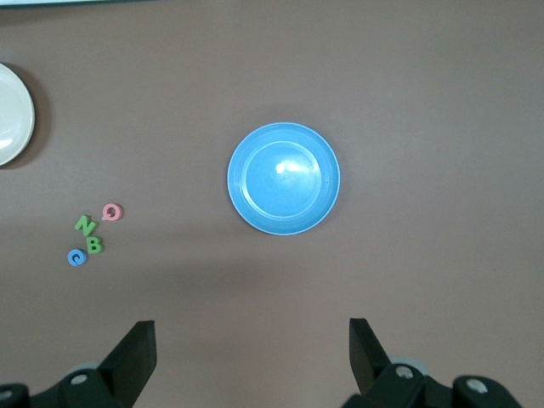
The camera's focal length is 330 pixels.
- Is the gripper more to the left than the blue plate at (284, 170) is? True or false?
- true
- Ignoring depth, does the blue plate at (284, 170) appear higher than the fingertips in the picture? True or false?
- true
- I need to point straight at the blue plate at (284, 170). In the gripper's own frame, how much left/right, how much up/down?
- right by 33 millimeters, up by 72 millimeters
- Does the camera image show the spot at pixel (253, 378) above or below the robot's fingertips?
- below
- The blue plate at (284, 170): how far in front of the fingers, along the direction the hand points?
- 439 millimeters
